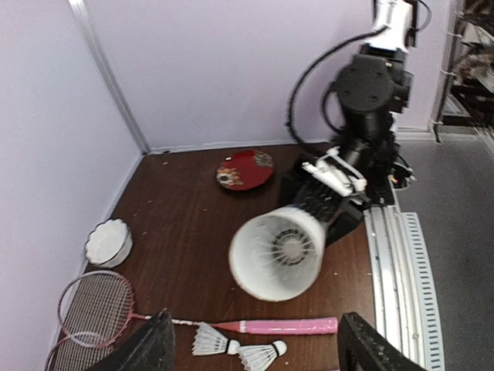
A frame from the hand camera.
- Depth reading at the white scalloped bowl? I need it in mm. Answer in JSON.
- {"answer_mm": 612}
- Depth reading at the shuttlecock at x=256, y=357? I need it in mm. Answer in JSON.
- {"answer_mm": 356}
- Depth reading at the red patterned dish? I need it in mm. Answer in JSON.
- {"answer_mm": 717}
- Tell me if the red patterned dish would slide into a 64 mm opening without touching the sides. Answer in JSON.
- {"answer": false}
